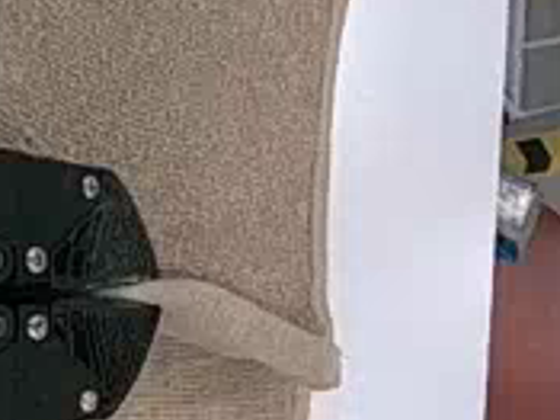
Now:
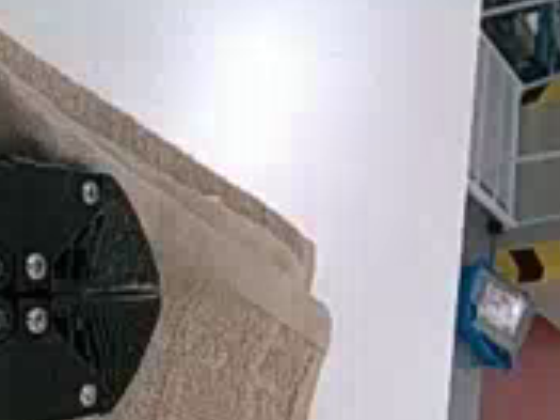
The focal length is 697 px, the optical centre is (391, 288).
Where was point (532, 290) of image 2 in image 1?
[540, 181]
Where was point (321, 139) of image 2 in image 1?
[375, 15]
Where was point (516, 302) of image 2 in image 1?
[523, 193]
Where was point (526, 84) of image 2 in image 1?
out of view
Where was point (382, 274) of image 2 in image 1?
[433, 150]
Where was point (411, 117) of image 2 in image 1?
out of view
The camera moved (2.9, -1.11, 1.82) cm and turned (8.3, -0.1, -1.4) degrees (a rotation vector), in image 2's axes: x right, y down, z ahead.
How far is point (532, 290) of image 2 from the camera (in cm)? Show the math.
Same point in image 1: (540, 181)
Lens distortion: small
With the camera's turn undone = (540, 181) rotated by (-8.3, 0.1, 1.4) degrees = (541, 286)
Parallax in x = 541 − 532 = 9 px, too small to triangulate
Estimated depth ≈ 235.1 cm
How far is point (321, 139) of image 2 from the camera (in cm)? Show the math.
Same point in image 1: (375, 15)
Lens distortion: small
With the camera's turn undone = (375, 15) rotated by (-8.3, 0.1, 1.4) degrees = (382, 126)
Parallax in x = 382 − 321 = 61 px
Pixels from centre = 382 − 391 = -9 px
Depth = (focal length × move right − pixels from centre × move ahead) / parallax = (697 × 2.9 − (-9) × 1.82) / 61 = (2021.3 − (-16.38)) / 61 = 2037.68 / 61 = 33.4 cm
